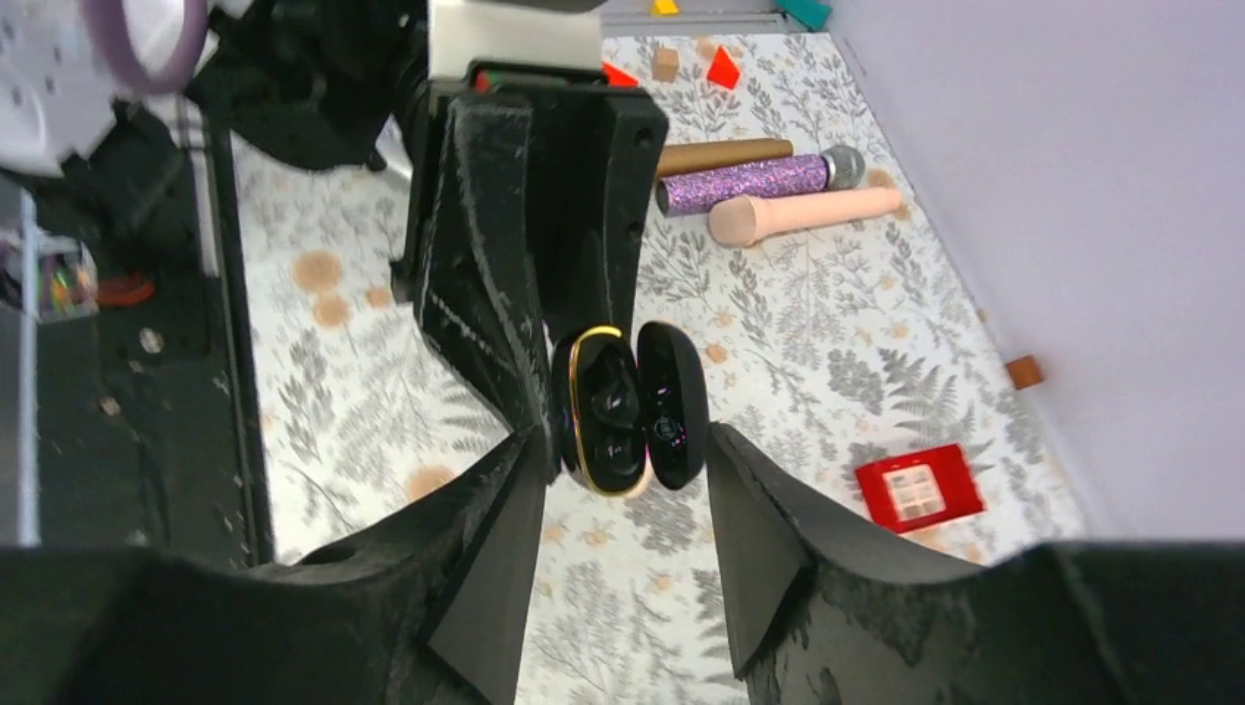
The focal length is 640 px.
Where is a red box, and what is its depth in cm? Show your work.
Position in the image: (918, 485)
Edge pixels: (909, 453), (929, 524)
Size in pixels = sqrt((929 - 909)^2 + (524 - 453)^2) = 74 px
True size: about 6.6 cm
Distance from the camera = focal length * true size / size in pixels = 640 * 6.6 / 74 = 57.1 cm
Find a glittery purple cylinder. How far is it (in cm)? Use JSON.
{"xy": [793, 175], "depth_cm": 66.0}
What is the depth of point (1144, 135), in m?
0.530
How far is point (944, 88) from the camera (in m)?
0.700
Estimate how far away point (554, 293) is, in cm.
24.8
